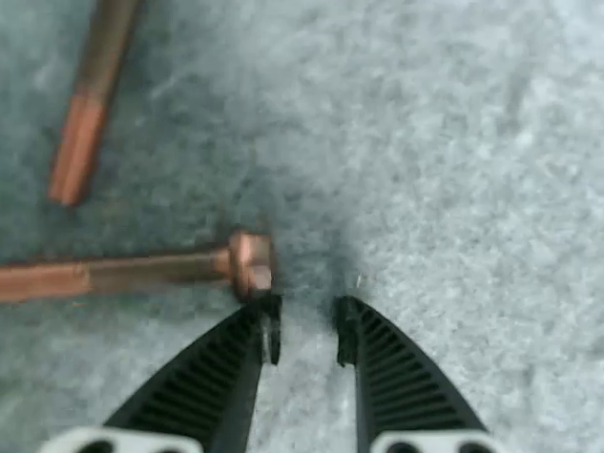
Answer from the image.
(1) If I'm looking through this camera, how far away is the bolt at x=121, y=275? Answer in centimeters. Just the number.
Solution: 11.3
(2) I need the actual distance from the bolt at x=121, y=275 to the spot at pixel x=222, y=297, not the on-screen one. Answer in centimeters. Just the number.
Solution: 2.6
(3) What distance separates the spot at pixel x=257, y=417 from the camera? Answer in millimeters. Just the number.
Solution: 120
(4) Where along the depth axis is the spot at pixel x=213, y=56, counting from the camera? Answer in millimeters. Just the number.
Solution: 112
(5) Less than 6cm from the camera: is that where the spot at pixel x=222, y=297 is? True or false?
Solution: False.
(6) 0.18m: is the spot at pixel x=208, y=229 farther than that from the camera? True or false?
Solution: False.
